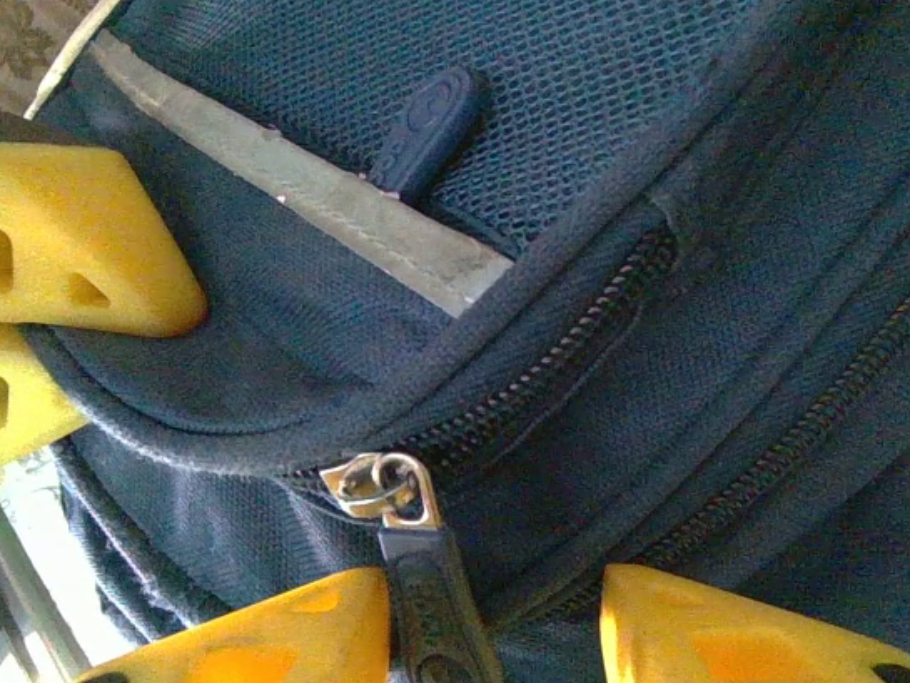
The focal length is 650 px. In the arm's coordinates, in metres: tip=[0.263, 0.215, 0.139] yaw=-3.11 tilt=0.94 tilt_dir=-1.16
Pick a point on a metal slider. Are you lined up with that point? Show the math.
Metal slider: at (379, 488)
Spot straight below the gripper: (495, 598)
Gap right in the picture ≈ -0.003 m
Gap up in the picture ≈ 0.011 m
Picture right, in the arm's axes = (cos(yaw), sin(yaw)) = (cos(-3.11), sin(-3.11)) = (-1.000, -0.032)
Picture up, in the arm's axes = (-sin(yaw), cos(yaw)) = (0.032, -1.000)
Move = gap right · picture right + gap up · picture up = -0.003 · (-1.000, -0.032) + 0.011 · (0.032, -1.000) = (0.003, -0.011) m
Target = tip + move = (0.263, 0.215) + (0.003, -0.011) = (0.266, 0.204) m
Distance to move = √(0.003² + (-0.011)²) = 0.011 m
Lined up (within 0.02 m)? 0.011 < 0.02, so yes
